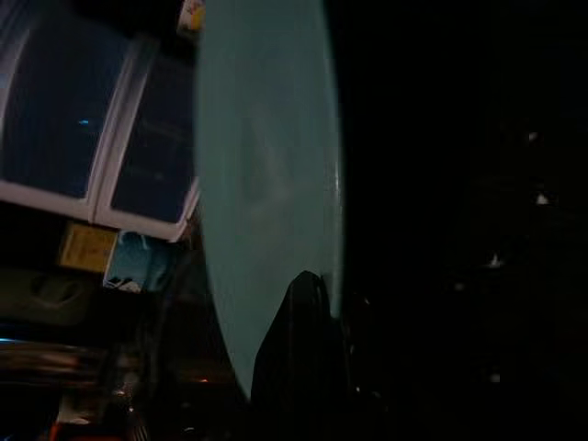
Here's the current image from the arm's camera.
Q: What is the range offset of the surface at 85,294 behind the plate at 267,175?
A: 39.7 cm
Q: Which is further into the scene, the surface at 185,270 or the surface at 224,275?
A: The surface at 185,270
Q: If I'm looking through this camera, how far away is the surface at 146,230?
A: 44.9 cm
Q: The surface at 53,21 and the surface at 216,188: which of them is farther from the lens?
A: The surface at 53,21
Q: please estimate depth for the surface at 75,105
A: 38.3 cm
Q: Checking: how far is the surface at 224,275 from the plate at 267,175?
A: 7.4 cm
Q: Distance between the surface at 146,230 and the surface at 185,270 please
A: 7.0 cm
